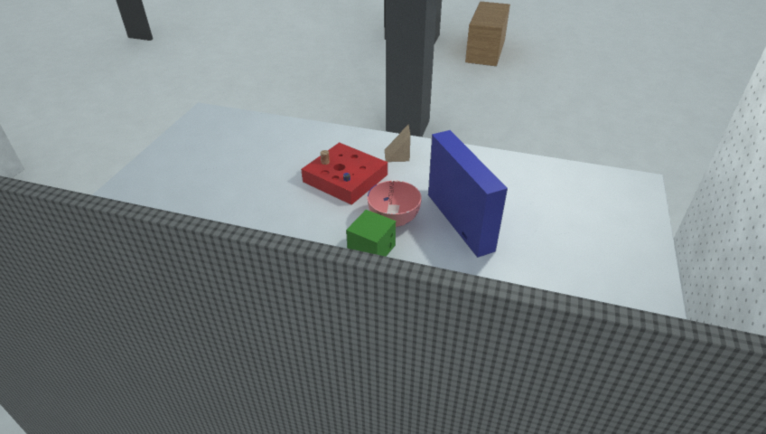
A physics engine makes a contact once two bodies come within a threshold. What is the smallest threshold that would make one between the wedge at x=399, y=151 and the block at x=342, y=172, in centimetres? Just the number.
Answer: 3.9
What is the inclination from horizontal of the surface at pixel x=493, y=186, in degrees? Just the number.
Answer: 1
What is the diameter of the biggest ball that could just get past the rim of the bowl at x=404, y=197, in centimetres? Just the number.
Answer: 10.6
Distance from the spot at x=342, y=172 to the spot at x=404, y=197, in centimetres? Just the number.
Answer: 15.6
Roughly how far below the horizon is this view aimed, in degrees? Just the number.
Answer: 41
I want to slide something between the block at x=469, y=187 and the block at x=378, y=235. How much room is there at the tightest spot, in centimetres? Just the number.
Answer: 13.3
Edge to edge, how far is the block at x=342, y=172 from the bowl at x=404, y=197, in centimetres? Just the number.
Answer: 4.8
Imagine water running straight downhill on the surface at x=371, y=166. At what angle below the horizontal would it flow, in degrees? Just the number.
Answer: 1
